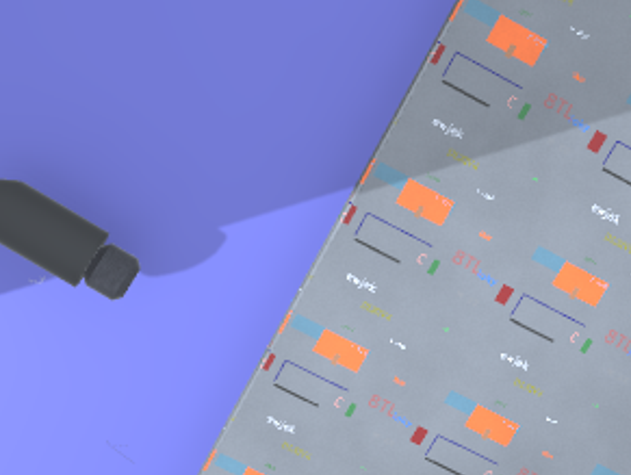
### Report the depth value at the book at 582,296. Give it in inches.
14.2

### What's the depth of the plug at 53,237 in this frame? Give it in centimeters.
35.9

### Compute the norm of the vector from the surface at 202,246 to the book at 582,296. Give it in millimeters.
124

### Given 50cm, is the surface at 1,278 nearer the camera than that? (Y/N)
Y

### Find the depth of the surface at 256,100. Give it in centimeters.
36.2

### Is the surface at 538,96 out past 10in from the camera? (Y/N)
Y

